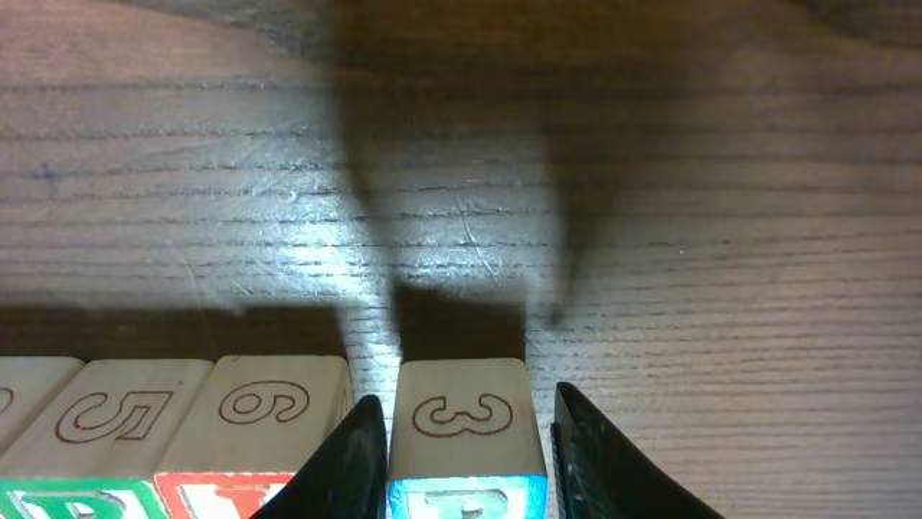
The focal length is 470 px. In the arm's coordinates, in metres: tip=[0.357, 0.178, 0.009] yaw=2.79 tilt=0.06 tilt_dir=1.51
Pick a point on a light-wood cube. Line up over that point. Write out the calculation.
Light-wood cube: at (466, 440)
Where the gripper would land: (455, 429)
Offset right in the image ≈ 0.002 m
Offset up in the image ≈ 0.004 m
Image right, in the arm's axes = (cos(yaw), sin(yaw)) = (cos(2.79), sin(2.79)) = (-0.939, 0.344)
Image up, in the arm's axes = (-sin(yaw), cos(yaw)) = (-0.344, -0.939)
Move = offset right × image right + offset up × image up = 0.002 × (-0.939, 0.344) + 0.004 × (-0.344, -0.939) = (-0.003, -0.003) m
New position = tip + move = (0.357, 0.178) + (-0.003, -0.003) = (0.354, 0.175) m
Length of the move = √((-0.003)² + (-0.003)²) = 0.004 m
Lined up before moving (within 0.02 m)? 0.004 < 0.02, so yes
